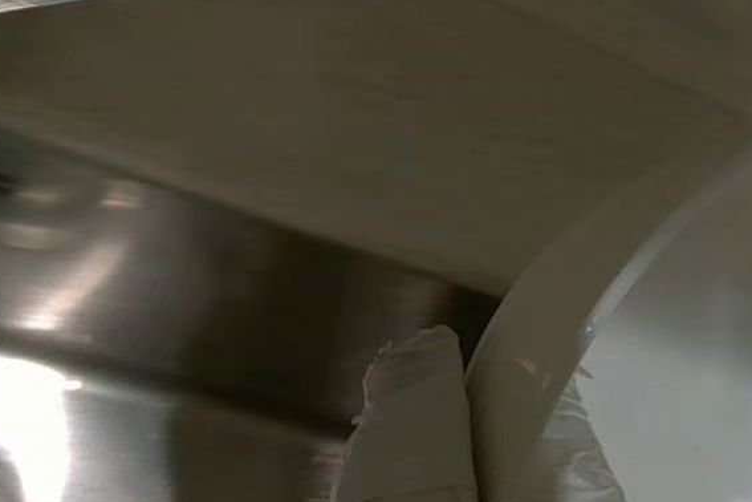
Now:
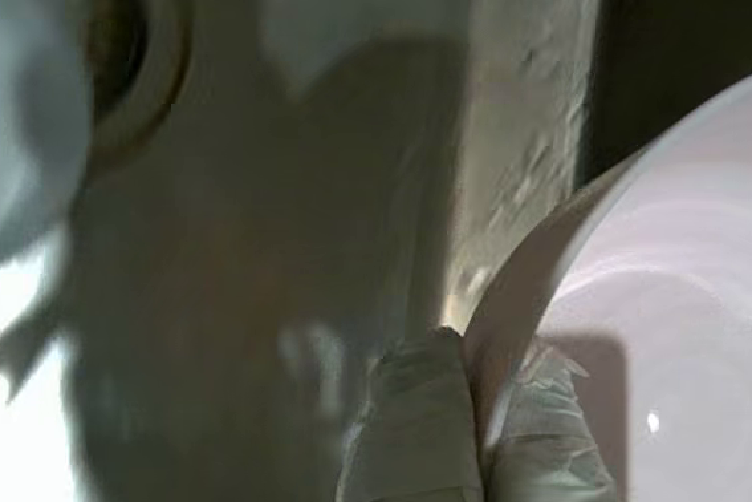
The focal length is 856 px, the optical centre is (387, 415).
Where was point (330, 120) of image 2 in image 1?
out of view
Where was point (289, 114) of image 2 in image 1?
out of view
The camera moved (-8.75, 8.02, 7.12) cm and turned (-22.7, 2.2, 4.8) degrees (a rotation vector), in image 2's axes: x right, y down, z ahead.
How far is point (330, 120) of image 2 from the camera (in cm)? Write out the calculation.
Match in image 1: out of view, so can't triangulate
Depth by eye ≈ 36.1 cm
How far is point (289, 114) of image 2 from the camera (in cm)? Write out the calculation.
Match in image 1: out of view, so can't triangulate
Depth by eye ≈ 35.5 cm
